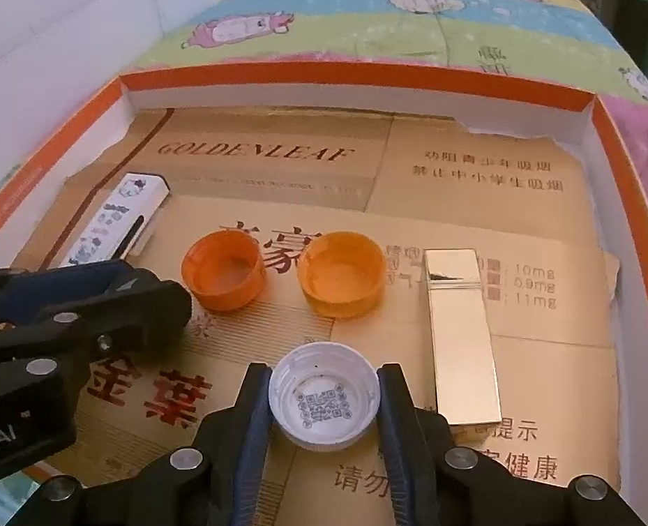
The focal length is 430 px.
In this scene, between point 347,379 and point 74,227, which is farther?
point 74,227

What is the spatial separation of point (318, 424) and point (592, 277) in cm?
11.7

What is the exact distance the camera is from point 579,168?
0.184 metres

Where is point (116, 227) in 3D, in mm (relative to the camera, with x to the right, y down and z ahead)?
(-91, -16, 174)

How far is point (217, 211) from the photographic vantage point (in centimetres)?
18.9

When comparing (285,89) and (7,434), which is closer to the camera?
(7,434)

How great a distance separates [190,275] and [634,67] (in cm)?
40.1

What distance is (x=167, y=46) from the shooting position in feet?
1.262

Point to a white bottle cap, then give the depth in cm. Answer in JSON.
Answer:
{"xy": [324, 405], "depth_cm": 11.7}

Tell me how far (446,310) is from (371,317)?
0.097ft

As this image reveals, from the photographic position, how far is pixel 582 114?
0.188 metres

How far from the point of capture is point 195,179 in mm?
211

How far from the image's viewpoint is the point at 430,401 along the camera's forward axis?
125mm

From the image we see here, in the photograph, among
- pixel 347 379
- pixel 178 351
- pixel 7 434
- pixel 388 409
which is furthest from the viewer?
pixel 178 351

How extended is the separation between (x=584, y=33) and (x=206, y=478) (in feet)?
1.570

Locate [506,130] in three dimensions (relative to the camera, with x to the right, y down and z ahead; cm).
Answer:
(9.8, -7.2, 21.0)

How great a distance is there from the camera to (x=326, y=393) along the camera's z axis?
0.387ft

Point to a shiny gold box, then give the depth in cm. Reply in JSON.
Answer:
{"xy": [460, 339], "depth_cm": 11.9}

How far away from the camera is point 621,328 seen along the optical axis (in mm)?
129
